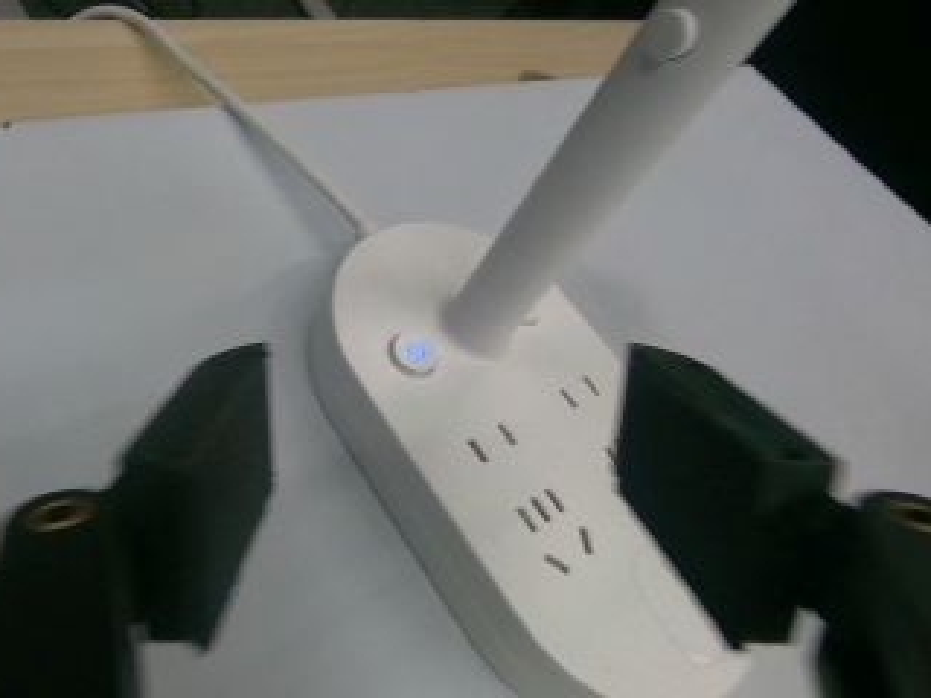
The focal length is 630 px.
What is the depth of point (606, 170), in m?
0.15
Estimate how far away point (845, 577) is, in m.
0.06
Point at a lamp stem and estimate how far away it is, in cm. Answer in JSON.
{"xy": [589, 175], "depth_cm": 15.3}
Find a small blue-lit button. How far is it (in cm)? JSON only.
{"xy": [408, 353], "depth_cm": 19.7}
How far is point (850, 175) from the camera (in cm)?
50.5
